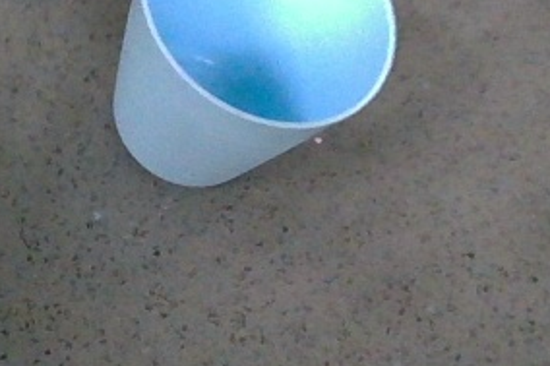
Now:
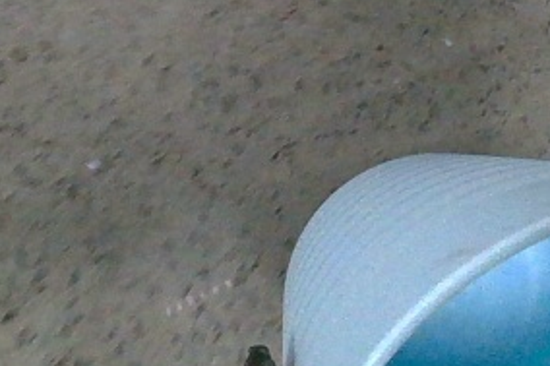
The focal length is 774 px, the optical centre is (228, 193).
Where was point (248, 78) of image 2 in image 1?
[58, 38]
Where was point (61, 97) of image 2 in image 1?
out of view
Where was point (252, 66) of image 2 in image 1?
[59, 31]
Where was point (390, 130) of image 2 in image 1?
hidden
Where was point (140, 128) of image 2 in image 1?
out of view
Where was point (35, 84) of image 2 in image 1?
out of view
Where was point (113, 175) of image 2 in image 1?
out of view
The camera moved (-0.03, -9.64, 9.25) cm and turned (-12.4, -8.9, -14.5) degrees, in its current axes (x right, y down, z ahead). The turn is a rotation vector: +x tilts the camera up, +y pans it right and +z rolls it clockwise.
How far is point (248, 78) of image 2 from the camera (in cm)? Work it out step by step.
In image 1: (58, 38)
Lens distortion: small
With the camera's turn undone = (58, 38) rotated by (12.4, 8.9, 14.5) degrees = (240, -167)
Disparity in y = -167 − 78 = -245 px
Pixels from centre = -167 − 193 = -360 px
Depth = (focal length × move down − pixels from centre × move ahead) ÷ disparity = (774 × (-9.64) − (-360) × 9.25) ÷ (-245) = (-7461.36 − (-3330)) ÷ (-245) = -4131.36 ÷ (-245) = 16.9 cm
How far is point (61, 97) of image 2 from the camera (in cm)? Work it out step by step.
In image 1: out of view, so can't triangulate
Depth ≈ 15.8 cm
